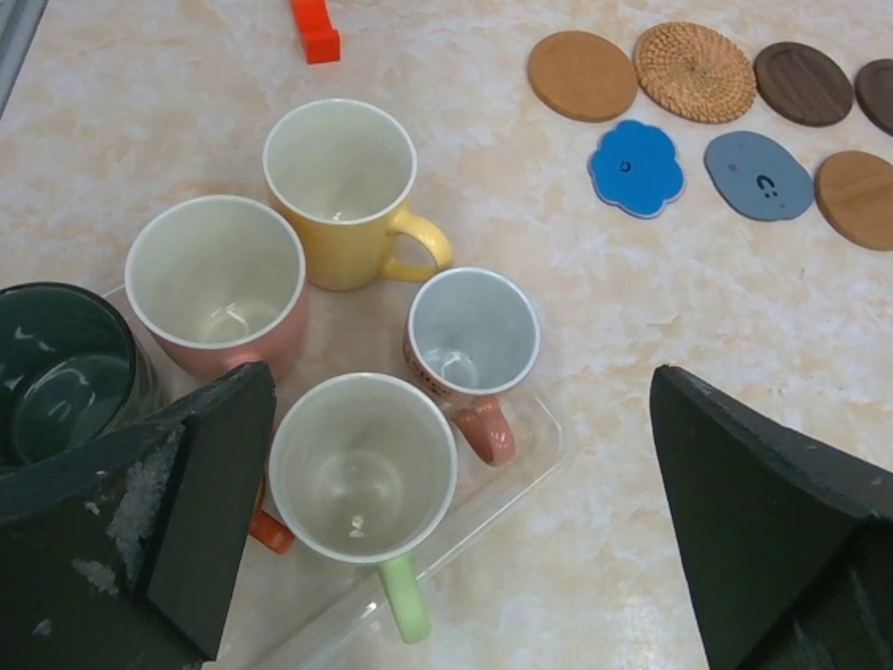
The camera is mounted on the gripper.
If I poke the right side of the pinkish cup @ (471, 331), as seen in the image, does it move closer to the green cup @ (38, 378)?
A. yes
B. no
A
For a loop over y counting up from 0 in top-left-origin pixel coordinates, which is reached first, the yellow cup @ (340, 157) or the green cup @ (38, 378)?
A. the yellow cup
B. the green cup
A
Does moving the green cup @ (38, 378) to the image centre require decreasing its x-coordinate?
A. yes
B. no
B
